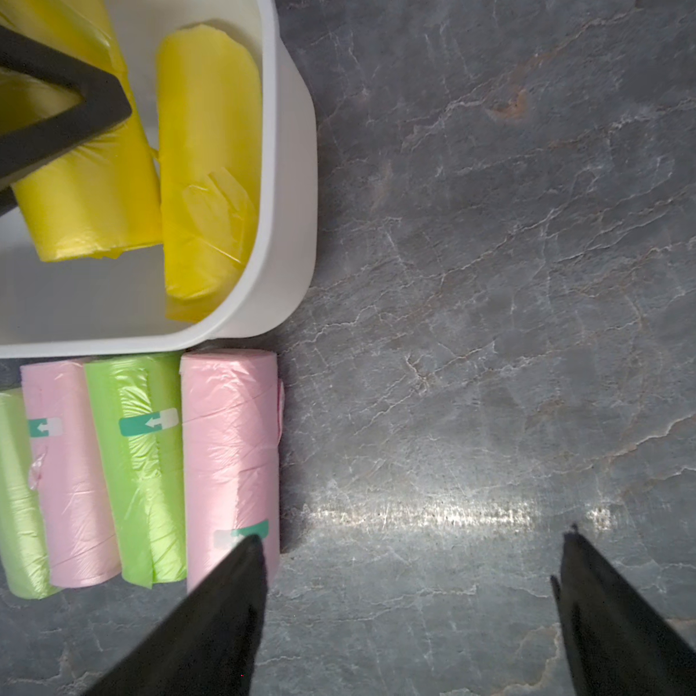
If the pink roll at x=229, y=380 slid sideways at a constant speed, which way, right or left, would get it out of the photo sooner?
left
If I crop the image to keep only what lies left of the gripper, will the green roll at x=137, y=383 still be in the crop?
yes
